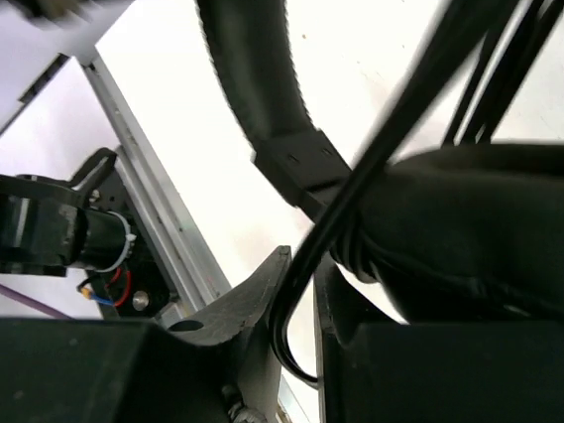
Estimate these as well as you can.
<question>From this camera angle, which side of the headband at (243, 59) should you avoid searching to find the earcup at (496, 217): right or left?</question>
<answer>Left</answer>
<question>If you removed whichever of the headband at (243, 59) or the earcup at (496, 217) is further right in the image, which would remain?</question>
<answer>The headband</answer>
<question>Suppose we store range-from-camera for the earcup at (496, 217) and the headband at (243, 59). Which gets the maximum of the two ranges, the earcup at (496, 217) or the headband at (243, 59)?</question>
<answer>The headband</answer>
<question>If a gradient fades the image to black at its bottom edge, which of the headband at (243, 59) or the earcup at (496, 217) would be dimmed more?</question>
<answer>The earcup</answer>
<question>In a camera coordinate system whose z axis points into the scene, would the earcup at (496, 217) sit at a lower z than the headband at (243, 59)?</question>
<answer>Yes</answer>
